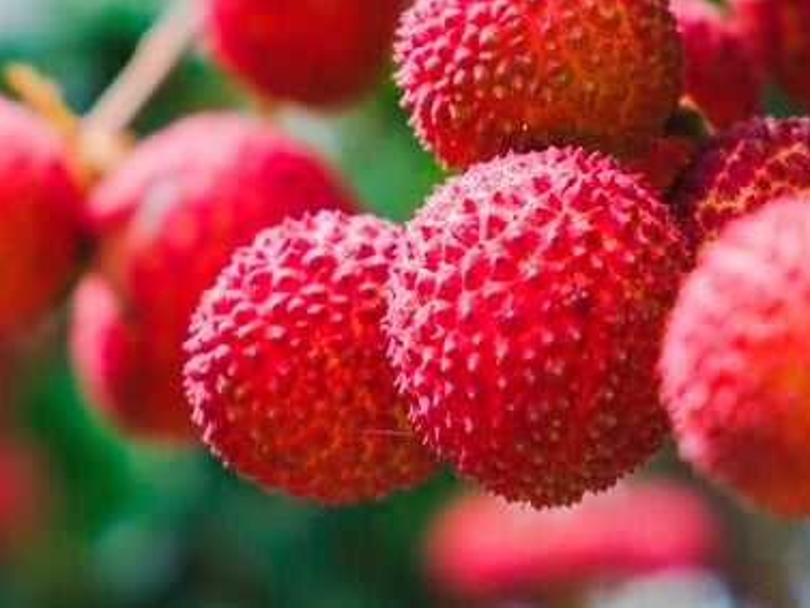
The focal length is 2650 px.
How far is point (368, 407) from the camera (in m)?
0.291
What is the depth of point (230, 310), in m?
0.296
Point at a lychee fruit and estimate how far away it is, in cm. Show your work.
Pixel: (538, 321)
Edge pixels: (529, 501), (551, 149)
Apparent span = √((551 - 529)² + (501 - 149)²) = 353 px
Actual span ≈ 3.6 cm
Distance = focal length · actual span / apparent span = 2650 · 3.6 / 353 = 27.0 cm
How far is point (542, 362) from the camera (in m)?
0.266
